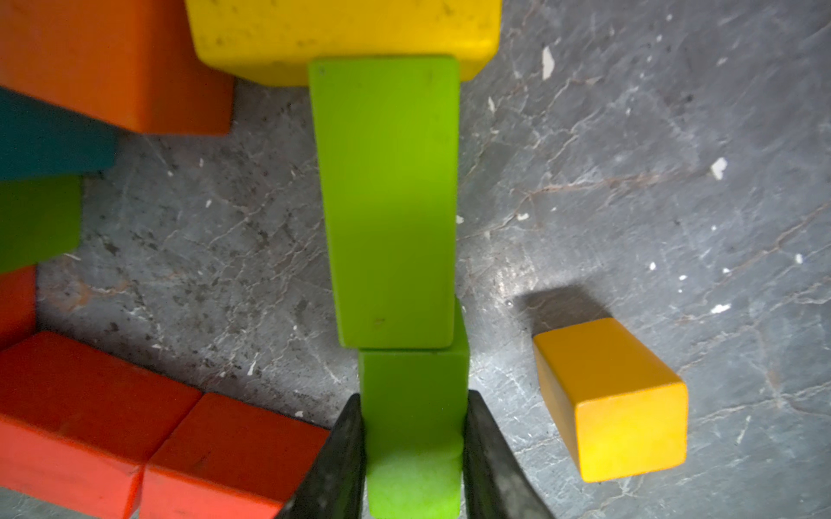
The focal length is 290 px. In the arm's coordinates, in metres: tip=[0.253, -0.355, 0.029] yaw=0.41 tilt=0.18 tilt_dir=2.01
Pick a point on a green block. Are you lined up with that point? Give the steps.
Green block: pixel (417, 431)
Where the gripper would land: (415, 415)
Error right in the picture ~ 0.001 m
Error up in the picture ~ 0.007 m (as if seen from straight overhead; perspective puts the point's pixel below the landing spot)
Picture right, in the arm's axes = (cos(yaw), sin(yaw)) = (cos(0.41), sin(0.41)) = (0.917, 0.399)
Picture up, in the arm's axes = (-sin(yaw), cos(yaw)) = (-0.399, 0.917)
Move = error right * picture right + error up * picture up = 0.001 * (0.917, 0.399) + 0.007 * (-0.399, 0.917) = (-0.002, 0.007) m
New position = tip + move = (0.253, -0.355) + (-0.002, 0.007) = (0.251, -0.348) m
Length of the move = sqrt((-0.002)**2 + 0.007**2) = 0.007 m
Lined up (within 0.02 m)? 0.007 < 0.02, so yes
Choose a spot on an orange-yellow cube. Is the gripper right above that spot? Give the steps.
Orange-yellow cube: pixel (613, 393)
Where the gripper would land: (415, 415)
Error right in the picture ~ 0.053 m
Error up in the picture ~ 0.021 m
Picture right, in the arm's axes = (cos(yaw), sin(yaw)) = (cos(0.41), sin(0.41)) = (0.917, 0.399)
Picture up, in the arm's axes = (-sin(yaw), cos(yaw)) = (-0.399, 0.917)
Move = error right * picture right + error up * picture up = 0.053 * (0.917, 0.399) + 0.021 * (-0.399, 0.917) = (0.040, 0.040) m
New position = tip + move = (0.253, -0.355) + (0.040, 0.040) = (0.293, -0.315) m
Length of the move = sqrt(0.040**2 + 0.040**2) = 0.057 m
Lined up (within 0.02 m)? 0.057 >= 0.02, so no
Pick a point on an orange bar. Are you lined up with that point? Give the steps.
Orange bar: pixel (102, 58)
Where the gripper would land: (415, 415)
Error right in the picture ~ -0.059 m
Error up in the picture ~ 0.093 m
Picture right, in the arm's axes = (cos(yaw), sin(yaw)) = (cos(0.41), sin(0.41)) = (0.917, 0.399)
Picture up, in the arm's axes = (-sin(yaw), cos(yaw)) = (-0.399, 0.917)
Move = error right * picture right + error up * picture up = -0.059 * (0.917, 0.399) + 0.093 * (-0.399, 0.917) = (-0.091, 0.062) m
New position = tip + move = (0.253, -0.355) + (-0.091, 0.062) = (0.162, -0.293) m
Length of the move = sqrt((-0.091)**2 + 0.062**2) = 0.110 m
Lined up (within 0.02 m)? 0.110 >= 0.02, so no
